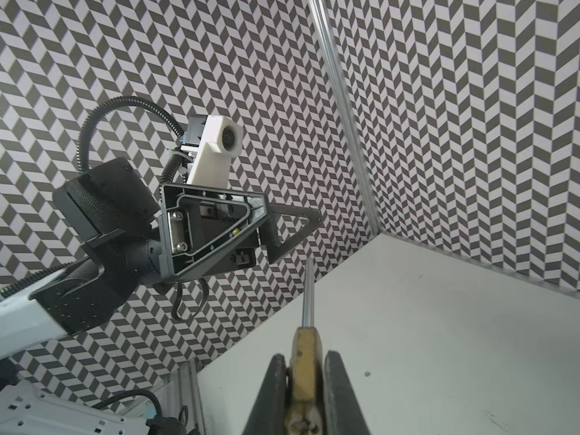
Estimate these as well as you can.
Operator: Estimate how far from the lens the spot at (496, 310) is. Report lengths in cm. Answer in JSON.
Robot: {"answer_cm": 48.2}
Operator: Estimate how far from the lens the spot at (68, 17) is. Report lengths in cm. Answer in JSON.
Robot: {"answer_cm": 50.1}
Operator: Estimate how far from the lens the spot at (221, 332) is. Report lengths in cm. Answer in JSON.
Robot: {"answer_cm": 74.5}
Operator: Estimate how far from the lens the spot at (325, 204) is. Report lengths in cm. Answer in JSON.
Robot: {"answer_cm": 82.6}
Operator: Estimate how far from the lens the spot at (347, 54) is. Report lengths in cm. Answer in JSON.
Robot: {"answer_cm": 69.2}
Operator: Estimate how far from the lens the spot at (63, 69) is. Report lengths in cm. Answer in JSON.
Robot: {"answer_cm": 50.9}
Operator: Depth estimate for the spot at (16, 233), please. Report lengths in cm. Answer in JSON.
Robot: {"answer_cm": 51.7}
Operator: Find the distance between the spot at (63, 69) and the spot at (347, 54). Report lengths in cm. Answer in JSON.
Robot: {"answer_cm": 63.3}
